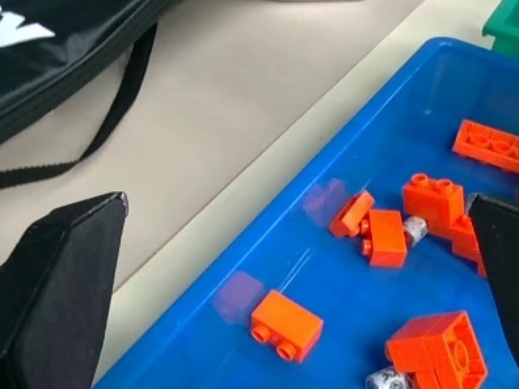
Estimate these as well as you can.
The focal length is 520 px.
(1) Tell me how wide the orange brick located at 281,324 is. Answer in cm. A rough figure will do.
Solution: 2 centimeters
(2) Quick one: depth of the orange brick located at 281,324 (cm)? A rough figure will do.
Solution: 24 centimeters
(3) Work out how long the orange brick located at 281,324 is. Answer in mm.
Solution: 31 millimeters
